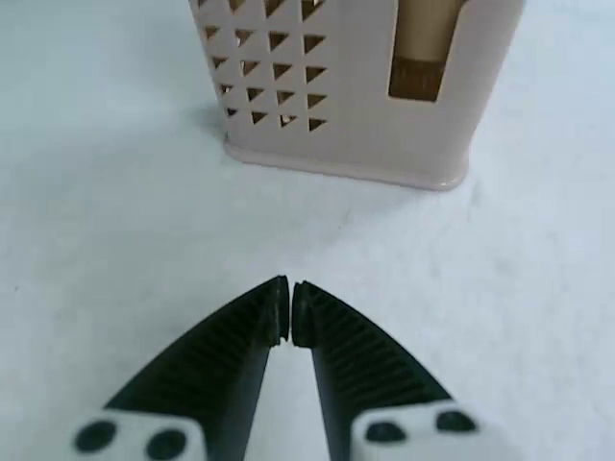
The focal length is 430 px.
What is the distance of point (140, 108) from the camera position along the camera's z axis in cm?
28.5

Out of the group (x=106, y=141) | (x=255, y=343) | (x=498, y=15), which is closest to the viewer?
(x=255, y=343)

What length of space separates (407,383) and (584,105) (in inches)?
10.34

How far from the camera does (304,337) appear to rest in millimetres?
127

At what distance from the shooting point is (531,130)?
0.862 ft

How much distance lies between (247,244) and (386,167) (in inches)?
3.34

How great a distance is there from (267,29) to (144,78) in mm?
163

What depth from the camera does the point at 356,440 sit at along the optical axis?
0.074m

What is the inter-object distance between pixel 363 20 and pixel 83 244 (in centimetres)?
17.3

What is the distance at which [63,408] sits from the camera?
0.580ft

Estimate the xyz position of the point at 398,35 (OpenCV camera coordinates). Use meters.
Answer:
(0.033, -0.078, 0.174)

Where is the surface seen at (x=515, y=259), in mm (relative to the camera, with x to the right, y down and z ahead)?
(97, 14, 212)

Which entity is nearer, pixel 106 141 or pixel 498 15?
pixel 498 15

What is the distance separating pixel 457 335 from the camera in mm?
191

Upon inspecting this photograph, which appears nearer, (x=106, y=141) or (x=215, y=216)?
(x=215, y=216)

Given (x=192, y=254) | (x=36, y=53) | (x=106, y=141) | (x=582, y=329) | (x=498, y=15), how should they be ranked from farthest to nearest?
(x=36, y=53), (x=106, y=141), (x=192, y=254), (x=582, y=329), (x=498, y=15)

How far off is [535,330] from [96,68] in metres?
0.323

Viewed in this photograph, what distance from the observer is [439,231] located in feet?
0.730

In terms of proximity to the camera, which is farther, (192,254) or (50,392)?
(192,254)

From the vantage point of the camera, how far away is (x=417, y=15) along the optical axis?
0.165 metres

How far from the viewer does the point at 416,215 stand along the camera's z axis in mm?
229

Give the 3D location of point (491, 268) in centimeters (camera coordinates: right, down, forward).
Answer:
(8.4, 1.8, 20.9)

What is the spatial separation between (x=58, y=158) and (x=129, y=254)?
90 millimetres
